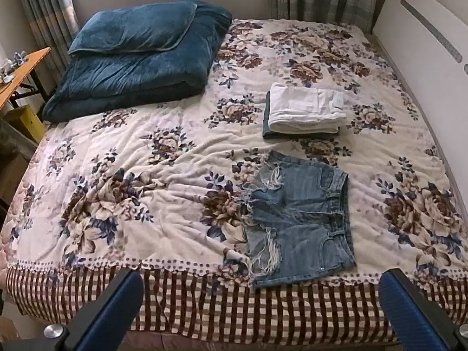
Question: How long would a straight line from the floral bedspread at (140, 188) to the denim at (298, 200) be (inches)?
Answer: Somewhere around 21.2 in.

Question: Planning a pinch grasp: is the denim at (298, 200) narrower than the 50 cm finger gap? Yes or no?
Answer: Yes.

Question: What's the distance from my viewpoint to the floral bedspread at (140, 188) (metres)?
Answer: 0.931 m.

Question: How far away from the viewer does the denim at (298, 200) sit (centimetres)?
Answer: 89.9 cm.

